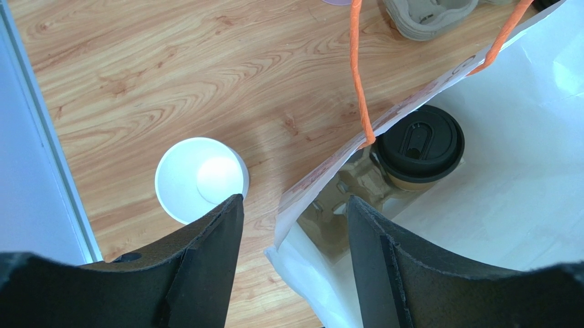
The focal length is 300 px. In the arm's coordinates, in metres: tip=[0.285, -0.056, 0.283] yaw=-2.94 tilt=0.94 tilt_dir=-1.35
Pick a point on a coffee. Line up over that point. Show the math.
Coffee: pixel (419, 142)
Spot straight below the gripper: (300, 192)
Error right in the picture ≈ 0.118 m
Error up in the picture ≈ 0.053 m
Picture right, in the arm's axes = (cos(yaw), sin(yaw)) = (cos(-2.94), sin(-2.94)) = (-0.980, -0.200)
Picture up, in the arm's axes = (-sin(yaw), cos(yaw)) = (0.200, -0.980)
Move = error right · picture right + error up · picture up = 0.118 · (-0.980, -0.200) + 0.053 · (0.200, -0.980) = (-0.105, -0.076) m
Target = tip + move = (0.285, -0.056) + (-0.105, -0.076) = (0.180, -0.132) m
Length of the move = √((-0.105)² + (-0.076)²) = 0.130 m
Lined up before moving (within 0.02 m)? 0.130 ≥ 0.02, so no
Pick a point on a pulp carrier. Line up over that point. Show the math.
Pulp carrier: pixel (339, 188)
Spot straight below the gripper: (300, 192)
Error right in the picture ≈ 0.053 m
Error up in the picture ≈ 0.005 m
Picture right, in the arm's axes = (cos(yaw), sin(yaw)) = (cos(-2.94), sin(-2.94)) = (-0.980, -0.200)
Picture up, in the arm's axes = (-sin(yaw), cos(yaw)) = (0.200, -0.980)
Move = error right · picture right + error up · picture up = 0.053 · (-0.980, -0.200) + 0.005 · (0.200, -0.980) = (-0.051, -0.015) m
Target = tip + move = (0.285, -0.056) + (-0.051, -0.015) = (0.234, -0.071) m
Length of the move = √((-0.051)² + (-0.015)²) = 0.053 m
Lined up before moving (within 0.02 m)? 0.053 ≥ 0.02, so no
